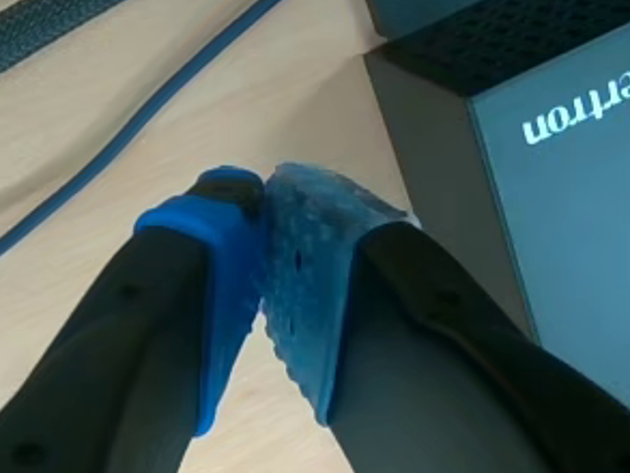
What's the distance from my viewpoint to pixel (467, 48) in m? Use a full sentence.
Answer: The range from the camera to pixel (467, 48) is 0.281 m.
Q: distance between pixel (514, 426) and pixel (465, 231) in m? Use a full sentence.
Answer: The estimated distance from pixel (465, 231) to pixel (514, 426) is 0.222 m.
Pixel (514, 426) further away than pixel (465, 231)? Write 1 for yes and 0 for no.
Answer: 0
